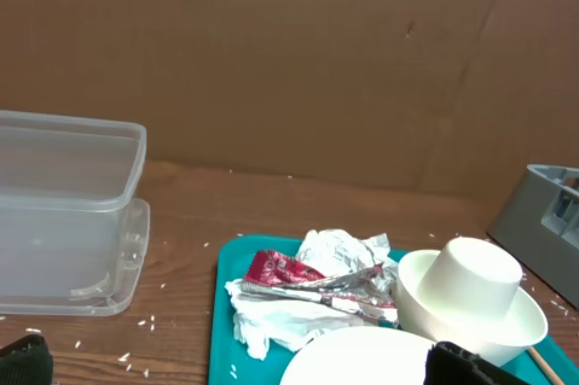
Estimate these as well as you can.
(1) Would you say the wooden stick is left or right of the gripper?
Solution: right
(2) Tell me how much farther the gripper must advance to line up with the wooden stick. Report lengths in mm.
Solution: 155 mm
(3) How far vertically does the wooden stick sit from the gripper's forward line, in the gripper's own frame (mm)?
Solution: down by 189 mm
